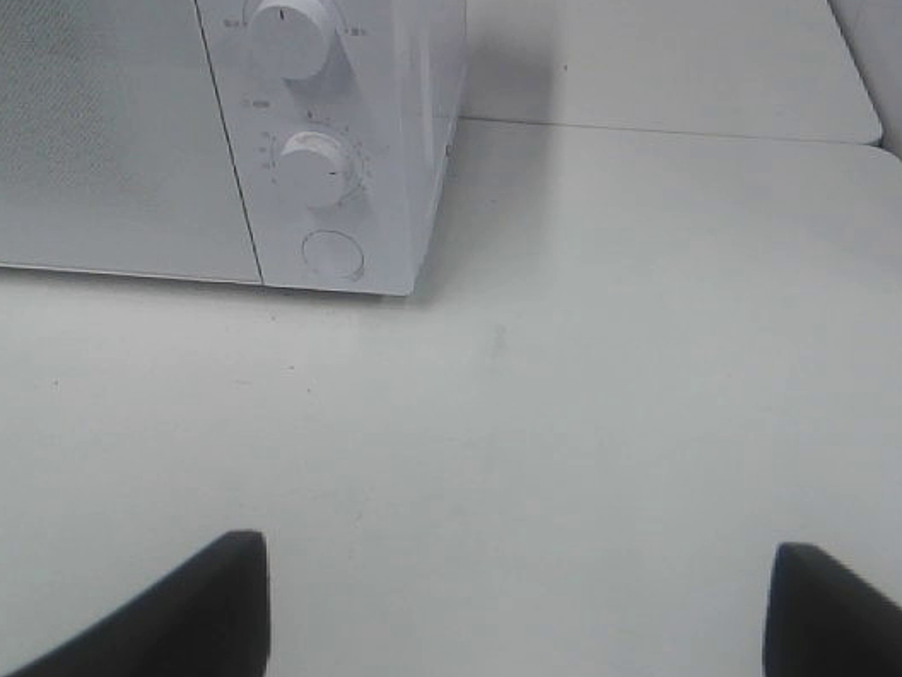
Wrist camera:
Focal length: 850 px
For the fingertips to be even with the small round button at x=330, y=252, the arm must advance 38.8 centimeters.
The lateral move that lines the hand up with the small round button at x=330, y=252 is 10.6 centimeters left.
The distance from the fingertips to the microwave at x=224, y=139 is 39.1 centimeters.
